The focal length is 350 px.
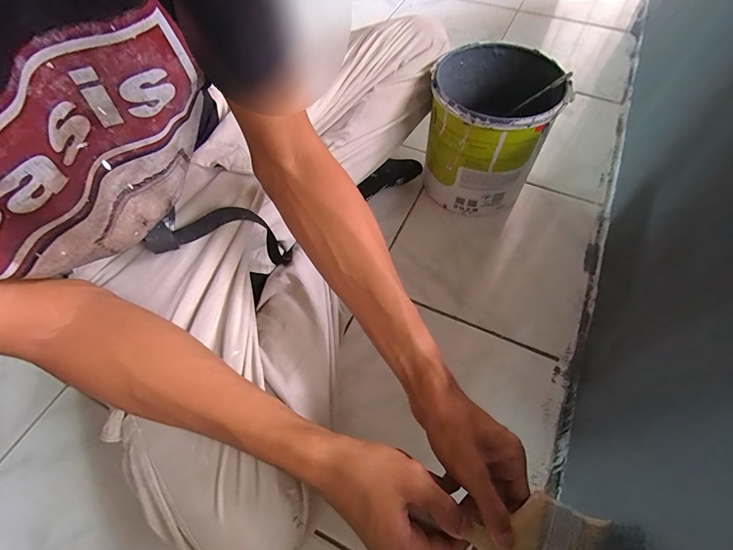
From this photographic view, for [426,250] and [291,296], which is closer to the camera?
[291,296]

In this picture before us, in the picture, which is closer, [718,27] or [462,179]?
[462,179]

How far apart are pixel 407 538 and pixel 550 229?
51.6 cm

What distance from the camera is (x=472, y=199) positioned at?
0.559 meters

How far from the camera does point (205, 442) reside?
31.7 centimetres

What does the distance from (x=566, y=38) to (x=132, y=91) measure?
3.843 ft

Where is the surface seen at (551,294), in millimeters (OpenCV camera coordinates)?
(280, 30, 518)

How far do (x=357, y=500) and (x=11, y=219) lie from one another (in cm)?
30.2

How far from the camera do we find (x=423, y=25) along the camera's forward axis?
0.502 metres

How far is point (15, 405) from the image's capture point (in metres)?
0.478

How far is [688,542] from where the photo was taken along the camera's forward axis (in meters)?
0.207

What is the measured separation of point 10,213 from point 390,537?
0.335 meters

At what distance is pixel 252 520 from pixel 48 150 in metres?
0.306

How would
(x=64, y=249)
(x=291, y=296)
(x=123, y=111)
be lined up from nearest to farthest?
(x=123, y=111) → (x=64, y=249) → (x=291, y=296)

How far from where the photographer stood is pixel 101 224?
29.7cm

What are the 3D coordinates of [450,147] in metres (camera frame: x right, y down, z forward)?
(0.123, -0.184, 0.503)

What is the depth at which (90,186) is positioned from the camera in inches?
10.81

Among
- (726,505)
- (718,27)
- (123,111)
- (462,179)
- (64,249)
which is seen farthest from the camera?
(718,27)

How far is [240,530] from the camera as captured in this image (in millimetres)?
288

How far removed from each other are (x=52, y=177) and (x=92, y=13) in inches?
4.09

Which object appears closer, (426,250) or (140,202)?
(140,202)

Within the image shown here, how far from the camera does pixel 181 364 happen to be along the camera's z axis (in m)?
0.291

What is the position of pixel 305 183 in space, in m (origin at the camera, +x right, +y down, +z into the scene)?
(-0.055, -0.084, 0.326)
